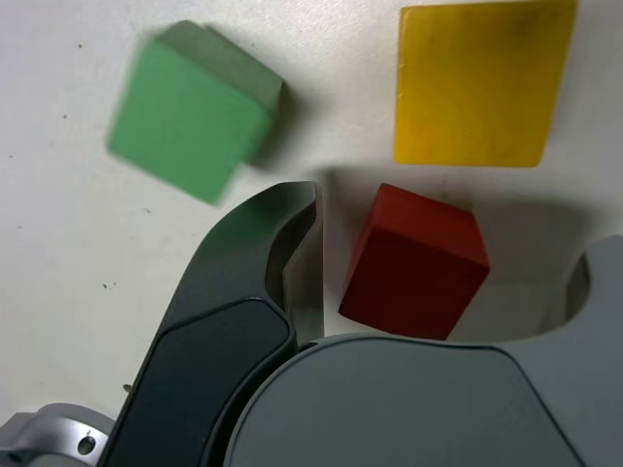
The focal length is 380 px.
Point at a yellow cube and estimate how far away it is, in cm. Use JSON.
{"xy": [481, 65], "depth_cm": 10.6}
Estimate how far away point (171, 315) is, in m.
0.07
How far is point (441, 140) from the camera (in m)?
0.12
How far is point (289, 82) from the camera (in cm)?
14.3
